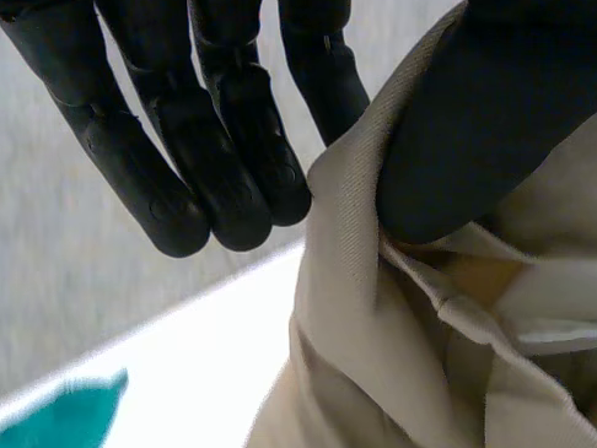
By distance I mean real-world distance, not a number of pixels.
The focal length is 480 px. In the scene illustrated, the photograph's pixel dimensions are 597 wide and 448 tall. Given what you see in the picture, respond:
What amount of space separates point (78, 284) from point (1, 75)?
0.258 metres

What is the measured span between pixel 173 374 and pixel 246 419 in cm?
12.6

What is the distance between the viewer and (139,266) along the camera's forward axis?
2.091 ft

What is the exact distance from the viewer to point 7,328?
22.69 inches

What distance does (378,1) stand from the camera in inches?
29.90

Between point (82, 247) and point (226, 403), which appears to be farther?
point (82, 247)

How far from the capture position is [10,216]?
570mm

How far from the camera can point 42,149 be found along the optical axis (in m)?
0.580

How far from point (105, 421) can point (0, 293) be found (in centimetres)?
26.0

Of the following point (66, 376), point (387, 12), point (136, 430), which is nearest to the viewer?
point (136, 430)

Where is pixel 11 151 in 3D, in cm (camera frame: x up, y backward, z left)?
(8.5, -56.6, 33.6)

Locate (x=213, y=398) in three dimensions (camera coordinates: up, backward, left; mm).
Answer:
(-154, -416, 75)

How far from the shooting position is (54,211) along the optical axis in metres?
0.590

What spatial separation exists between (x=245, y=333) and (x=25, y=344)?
0.960 feet

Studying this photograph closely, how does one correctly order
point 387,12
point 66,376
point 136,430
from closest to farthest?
point 136,430 → point 66,376 → point 387,12

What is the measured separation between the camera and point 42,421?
1.422 ft

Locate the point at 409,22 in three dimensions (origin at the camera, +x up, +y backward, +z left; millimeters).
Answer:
(320, -787, -177)

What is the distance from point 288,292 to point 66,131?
33.2 centimetres

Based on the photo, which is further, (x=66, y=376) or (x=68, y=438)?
(x=66, y=376)

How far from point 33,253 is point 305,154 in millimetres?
390

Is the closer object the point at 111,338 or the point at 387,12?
the point at 111,338

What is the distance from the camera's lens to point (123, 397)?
452 millimetres

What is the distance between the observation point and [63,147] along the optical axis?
590 mm
